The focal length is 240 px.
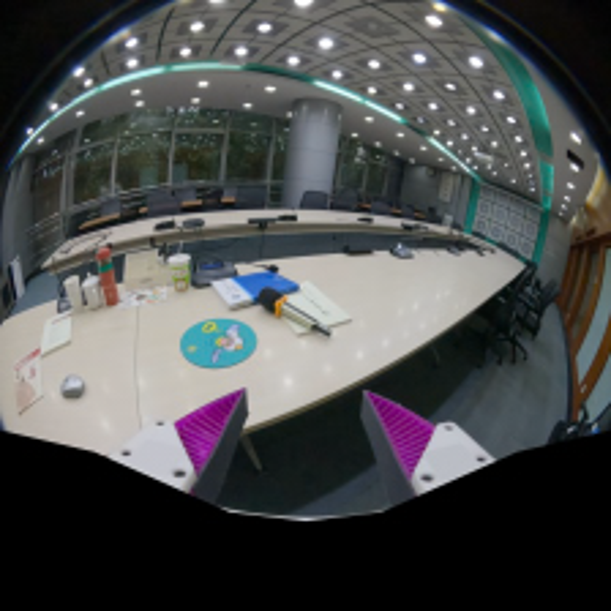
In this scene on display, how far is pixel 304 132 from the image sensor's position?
3.613 meters

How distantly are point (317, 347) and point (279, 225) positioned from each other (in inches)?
70.75

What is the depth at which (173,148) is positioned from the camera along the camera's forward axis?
12.454 feet

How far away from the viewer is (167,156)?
383.2cm

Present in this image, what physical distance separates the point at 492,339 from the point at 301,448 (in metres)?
2.337

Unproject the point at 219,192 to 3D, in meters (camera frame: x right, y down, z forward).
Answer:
(-1.201, -1.564, 2.907)

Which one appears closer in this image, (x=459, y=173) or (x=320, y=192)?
(x=320, y=192)

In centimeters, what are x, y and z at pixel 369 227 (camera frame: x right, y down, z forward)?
(79.9, -96.7, 282.2)

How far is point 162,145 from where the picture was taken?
358.9 cm

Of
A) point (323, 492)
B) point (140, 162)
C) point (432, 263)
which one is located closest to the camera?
point (323, 492)

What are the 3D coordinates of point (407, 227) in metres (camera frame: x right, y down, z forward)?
(1.504, -1.137, 3.176)

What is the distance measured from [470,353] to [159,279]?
8.704 ft

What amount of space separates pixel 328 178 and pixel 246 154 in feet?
8.177

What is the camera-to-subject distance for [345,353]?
2.169 ft

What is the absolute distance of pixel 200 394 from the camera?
0.469 metres

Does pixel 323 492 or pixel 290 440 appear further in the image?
pixel 290 440

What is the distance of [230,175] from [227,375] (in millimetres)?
5859

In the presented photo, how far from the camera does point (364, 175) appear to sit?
24.039ft

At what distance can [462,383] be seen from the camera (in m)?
1.624

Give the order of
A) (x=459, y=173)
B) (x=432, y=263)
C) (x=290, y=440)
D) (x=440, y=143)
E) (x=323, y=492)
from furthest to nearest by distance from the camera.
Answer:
1. (x=459, y=173)
2. (x=440, y=143)
3. (x=432, y=263)
4. (x=290, y=440)
5. (x=323, y=492)

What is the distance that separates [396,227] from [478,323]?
5.566ft

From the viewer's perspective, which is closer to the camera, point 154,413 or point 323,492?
point 154,413

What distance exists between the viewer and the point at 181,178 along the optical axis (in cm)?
433.2
